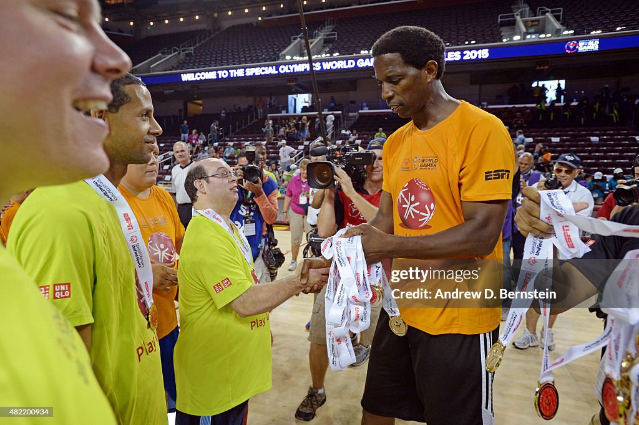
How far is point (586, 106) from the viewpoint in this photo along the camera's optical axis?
13.0m

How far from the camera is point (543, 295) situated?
49.6 inches

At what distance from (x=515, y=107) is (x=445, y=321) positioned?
15.4 meters

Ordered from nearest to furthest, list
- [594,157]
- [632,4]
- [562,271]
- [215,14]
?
[562,271] < [594,157] < [632,4] < [215,14]

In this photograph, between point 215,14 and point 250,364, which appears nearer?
point 250,364

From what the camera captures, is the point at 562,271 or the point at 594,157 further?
the point at 594,157

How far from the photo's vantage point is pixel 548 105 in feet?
46.2

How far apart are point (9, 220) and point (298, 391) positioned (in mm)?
2101

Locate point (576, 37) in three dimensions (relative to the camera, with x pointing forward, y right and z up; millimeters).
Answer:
(11820, 7898, 5403)

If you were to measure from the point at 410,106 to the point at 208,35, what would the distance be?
79.5 ft

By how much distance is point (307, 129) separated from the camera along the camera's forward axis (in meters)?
15.3

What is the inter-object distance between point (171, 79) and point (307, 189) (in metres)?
14.4

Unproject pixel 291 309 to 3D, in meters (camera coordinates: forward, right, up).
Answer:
(4.20, -0.30, -1.06)

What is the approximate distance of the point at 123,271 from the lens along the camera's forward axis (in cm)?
113

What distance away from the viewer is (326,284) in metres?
1.74

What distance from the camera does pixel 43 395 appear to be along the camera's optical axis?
1.06 feet

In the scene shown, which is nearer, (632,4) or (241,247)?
(241,247)

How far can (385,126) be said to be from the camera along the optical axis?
15.2 m

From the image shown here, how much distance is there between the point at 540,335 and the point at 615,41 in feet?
40.0

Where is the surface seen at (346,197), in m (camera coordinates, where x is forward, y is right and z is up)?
(2.69, 0.19, 0.10)

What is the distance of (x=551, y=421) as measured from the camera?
2.36 m

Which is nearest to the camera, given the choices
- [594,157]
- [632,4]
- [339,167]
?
[339,167]

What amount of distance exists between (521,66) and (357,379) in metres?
14.7
